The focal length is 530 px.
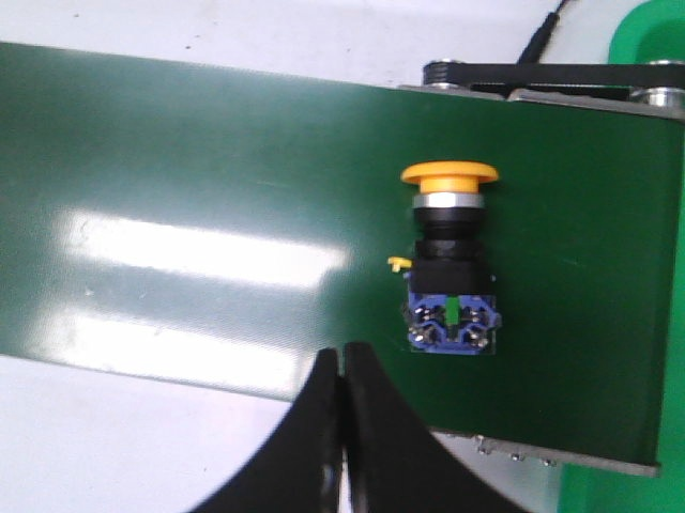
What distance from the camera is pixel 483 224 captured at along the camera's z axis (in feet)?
0.767

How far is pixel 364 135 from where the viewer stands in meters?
0.240

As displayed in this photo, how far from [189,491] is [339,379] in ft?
0.799

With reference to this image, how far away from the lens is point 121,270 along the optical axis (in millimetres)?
239

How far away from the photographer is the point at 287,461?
2.84 inches

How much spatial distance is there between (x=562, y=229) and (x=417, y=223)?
6.3 cm

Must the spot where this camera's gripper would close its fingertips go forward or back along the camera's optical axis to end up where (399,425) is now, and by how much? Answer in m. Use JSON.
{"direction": "back", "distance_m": 0.036}

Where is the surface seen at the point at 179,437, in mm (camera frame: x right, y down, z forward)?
(-91, 110, 302)

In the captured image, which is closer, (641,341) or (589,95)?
(641,341)

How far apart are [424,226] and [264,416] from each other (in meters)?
0.154

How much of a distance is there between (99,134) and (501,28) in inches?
9.06

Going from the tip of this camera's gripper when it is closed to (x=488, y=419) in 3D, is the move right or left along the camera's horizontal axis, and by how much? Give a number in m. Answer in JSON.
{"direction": "right", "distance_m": 0.061}

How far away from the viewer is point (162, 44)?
32.1 centimetres

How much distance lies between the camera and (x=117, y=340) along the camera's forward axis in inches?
9.32

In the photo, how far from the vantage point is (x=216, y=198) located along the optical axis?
0.787 feet

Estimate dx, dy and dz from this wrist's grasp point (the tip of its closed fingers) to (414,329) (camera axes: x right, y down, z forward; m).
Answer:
(0.027, 0.002, 0.092)

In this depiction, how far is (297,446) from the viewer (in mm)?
76

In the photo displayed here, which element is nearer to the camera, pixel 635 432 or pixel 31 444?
pixel 635 432

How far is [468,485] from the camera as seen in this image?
0.213 feet

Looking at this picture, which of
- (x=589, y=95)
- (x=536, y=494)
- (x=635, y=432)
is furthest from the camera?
(x=536, y=494)

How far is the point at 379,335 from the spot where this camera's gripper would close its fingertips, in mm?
117

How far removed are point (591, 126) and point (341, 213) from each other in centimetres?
11.7

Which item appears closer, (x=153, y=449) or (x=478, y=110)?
(x=478, y=110)

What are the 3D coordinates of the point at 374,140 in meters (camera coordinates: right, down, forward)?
(0.016, -0.047, 0.239)

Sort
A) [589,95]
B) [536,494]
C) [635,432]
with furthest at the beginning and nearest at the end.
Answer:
[536,494] → [589,95] → [635,432]

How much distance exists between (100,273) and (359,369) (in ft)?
0.587

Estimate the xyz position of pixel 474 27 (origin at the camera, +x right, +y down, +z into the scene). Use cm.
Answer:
(8.0, -12.8, 31.4)
